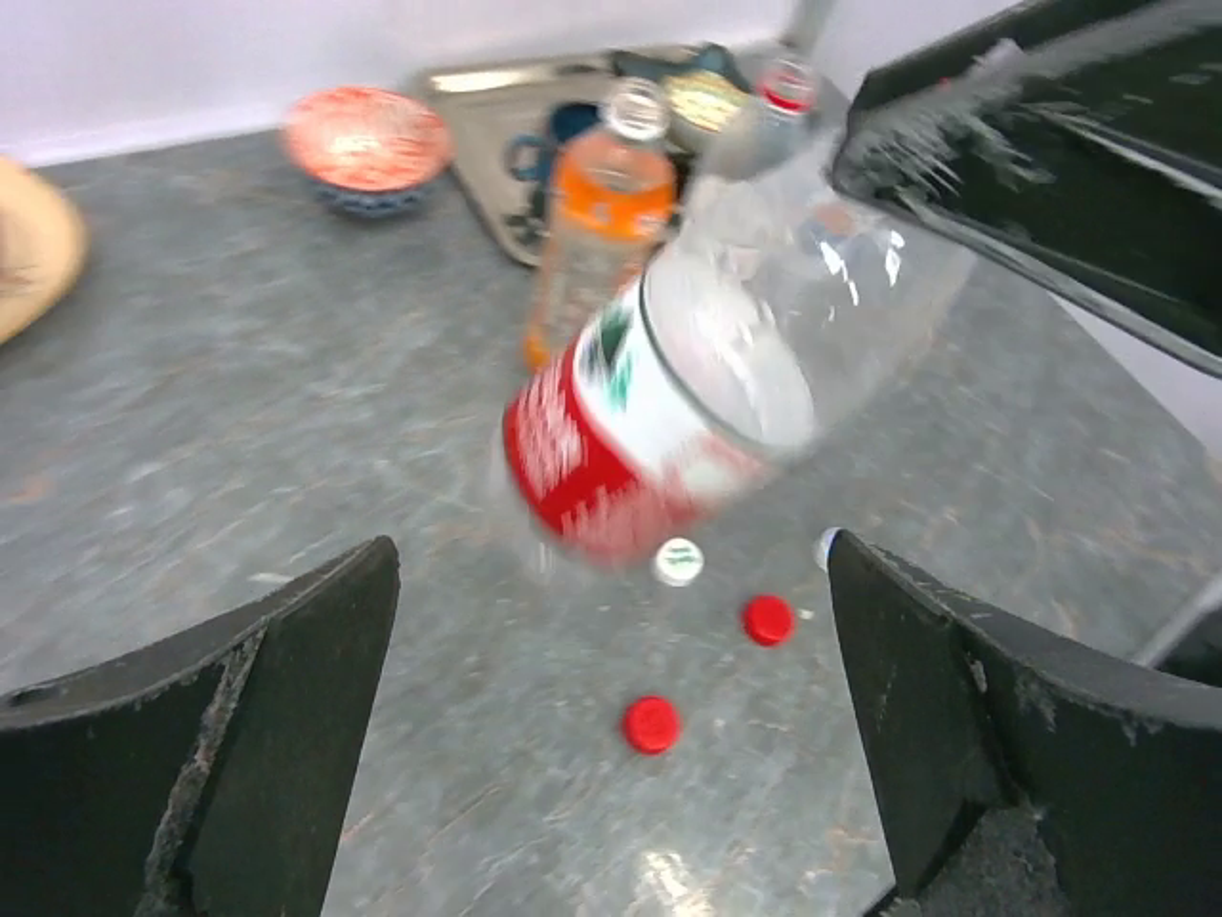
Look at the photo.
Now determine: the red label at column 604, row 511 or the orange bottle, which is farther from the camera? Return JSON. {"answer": "orange bottle"}
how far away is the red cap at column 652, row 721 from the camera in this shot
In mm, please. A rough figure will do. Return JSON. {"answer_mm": 425}
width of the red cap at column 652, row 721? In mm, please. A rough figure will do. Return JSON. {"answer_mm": 31}
